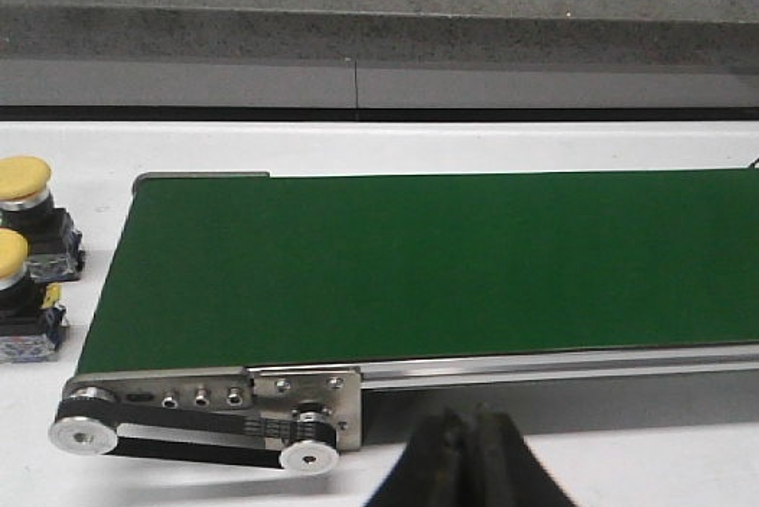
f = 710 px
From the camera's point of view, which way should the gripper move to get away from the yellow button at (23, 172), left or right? right
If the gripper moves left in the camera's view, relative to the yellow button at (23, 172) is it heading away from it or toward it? toward it
